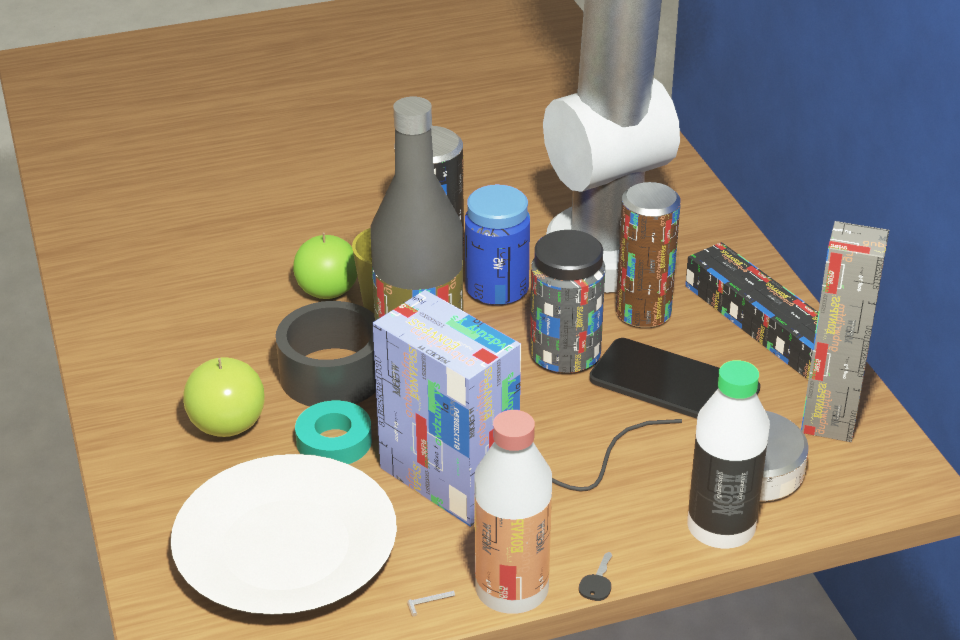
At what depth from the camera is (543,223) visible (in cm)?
172.4

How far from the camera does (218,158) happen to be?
5.988ft

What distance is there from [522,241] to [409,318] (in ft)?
0.864

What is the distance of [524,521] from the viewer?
1.243m

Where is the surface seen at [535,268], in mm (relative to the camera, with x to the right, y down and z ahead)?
(49, -45, 1486)

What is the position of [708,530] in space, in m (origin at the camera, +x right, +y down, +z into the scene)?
(0.183, 0.169, 1.350)

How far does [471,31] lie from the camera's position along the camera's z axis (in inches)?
80.82

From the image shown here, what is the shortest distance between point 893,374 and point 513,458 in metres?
0.824

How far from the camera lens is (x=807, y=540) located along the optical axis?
4.472ft

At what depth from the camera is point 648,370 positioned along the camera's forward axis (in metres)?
1.523

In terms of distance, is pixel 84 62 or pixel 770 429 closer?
pixel 770 429

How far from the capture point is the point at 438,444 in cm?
135.2

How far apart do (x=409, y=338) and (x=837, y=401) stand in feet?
1.251

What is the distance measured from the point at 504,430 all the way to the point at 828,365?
0.342m

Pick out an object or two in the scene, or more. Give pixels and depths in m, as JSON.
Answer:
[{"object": "box", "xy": [843, 329], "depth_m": 1.388}]

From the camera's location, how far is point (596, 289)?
1.481m

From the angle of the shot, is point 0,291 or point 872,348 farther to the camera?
point 0,291

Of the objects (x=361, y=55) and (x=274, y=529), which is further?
(x=361, y=55)
